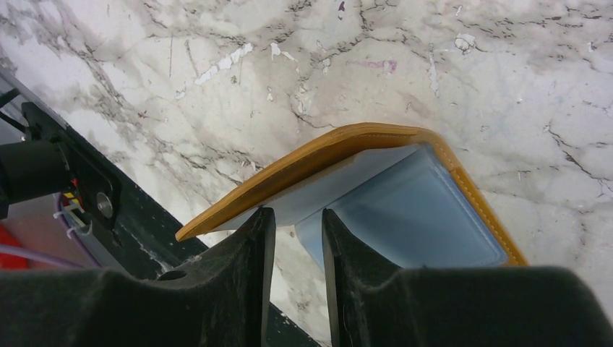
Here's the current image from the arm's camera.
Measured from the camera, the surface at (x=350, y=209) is 17.6 cm away.
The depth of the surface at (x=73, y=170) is 35.0 cm.
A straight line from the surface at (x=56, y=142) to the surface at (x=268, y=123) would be 29.9 cm long.
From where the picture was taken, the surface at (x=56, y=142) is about 34.9 cm away.
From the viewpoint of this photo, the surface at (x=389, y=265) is 8.0 cm away.
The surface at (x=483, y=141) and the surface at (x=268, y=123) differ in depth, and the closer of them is the surface at (x=483, y=141).
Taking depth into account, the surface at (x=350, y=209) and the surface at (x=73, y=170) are 33.9 cm apart.
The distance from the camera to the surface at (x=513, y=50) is 12.4 cm.
